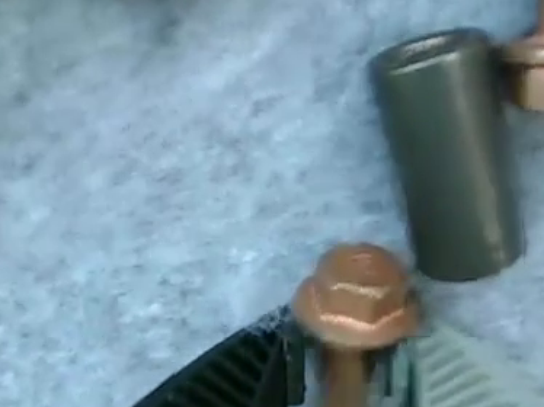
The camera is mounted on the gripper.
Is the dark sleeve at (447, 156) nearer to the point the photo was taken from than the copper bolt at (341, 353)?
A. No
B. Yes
B. Yes

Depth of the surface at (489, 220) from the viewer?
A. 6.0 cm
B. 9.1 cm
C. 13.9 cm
B. 9.1 cm

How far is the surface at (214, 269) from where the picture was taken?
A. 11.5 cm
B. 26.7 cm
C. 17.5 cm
A. 11.5 cm

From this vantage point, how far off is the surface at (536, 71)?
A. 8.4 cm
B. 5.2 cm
A. 8.4 cm

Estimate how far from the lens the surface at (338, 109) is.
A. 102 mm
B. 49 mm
A. 102 mm

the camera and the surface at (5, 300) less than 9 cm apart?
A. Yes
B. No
B. No

